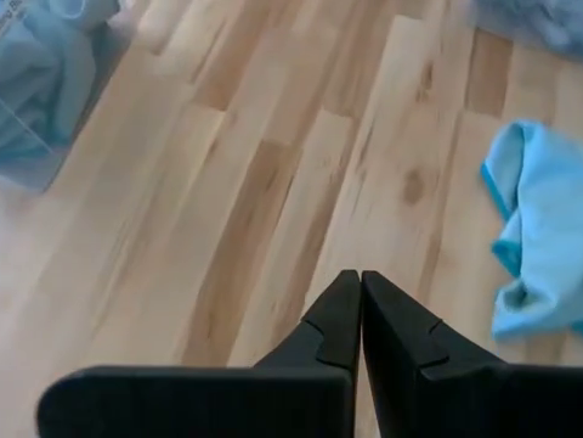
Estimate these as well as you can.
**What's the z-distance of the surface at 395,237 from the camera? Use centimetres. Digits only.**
34.4

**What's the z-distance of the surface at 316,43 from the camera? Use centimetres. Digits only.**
42.5

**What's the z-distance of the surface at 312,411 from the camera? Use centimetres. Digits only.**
3.5

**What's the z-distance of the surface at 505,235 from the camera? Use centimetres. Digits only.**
32.6

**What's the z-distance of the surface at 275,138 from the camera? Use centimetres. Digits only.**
38.7

